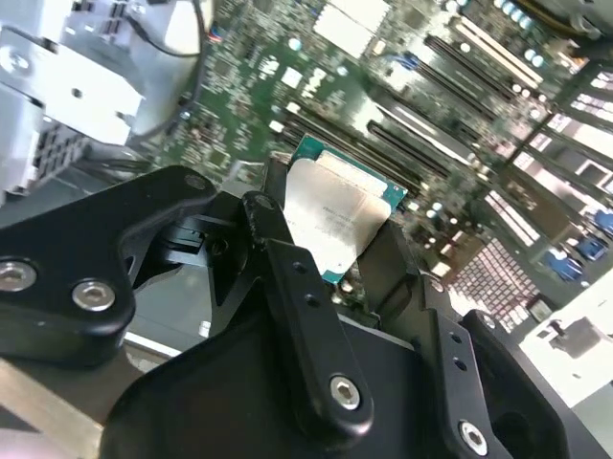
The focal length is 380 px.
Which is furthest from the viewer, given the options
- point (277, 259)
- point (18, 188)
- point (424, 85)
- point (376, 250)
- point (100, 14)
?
point (424, 85)

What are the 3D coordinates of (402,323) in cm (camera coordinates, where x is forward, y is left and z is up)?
(11.1, -2.9, -2.8)

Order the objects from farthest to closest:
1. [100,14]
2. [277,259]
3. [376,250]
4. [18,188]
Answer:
[18,188] → [100,14] → [376,250] → [277,259]

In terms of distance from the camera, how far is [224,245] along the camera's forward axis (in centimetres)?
11.0

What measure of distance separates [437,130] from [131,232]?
0.801ft

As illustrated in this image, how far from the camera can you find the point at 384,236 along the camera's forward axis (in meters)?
0.146

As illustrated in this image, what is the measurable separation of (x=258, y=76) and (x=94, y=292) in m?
0.290

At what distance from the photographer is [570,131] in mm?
332

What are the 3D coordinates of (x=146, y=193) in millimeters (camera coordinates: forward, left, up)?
(91, 38, 8)

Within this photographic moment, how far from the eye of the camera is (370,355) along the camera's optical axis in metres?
0.083

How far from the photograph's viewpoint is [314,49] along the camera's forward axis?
30.7 centimetres

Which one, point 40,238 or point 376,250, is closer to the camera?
point 40,238

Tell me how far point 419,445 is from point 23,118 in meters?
0.301

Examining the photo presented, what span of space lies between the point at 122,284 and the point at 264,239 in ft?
0.115

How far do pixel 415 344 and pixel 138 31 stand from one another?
0.324 meters

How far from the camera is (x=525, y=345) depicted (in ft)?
0.878

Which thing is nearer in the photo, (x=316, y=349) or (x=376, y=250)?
(x=316, y=349)

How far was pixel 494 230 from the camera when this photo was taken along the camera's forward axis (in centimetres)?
35.9

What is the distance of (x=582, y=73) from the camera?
31.9 cm

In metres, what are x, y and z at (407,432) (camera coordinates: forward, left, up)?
(0.069, -0.019, -0.038)

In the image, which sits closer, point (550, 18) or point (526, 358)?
point (526, 358)

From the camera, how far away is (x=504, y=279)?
32.3cm

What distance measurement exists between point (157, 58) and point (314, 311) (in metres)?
0.317
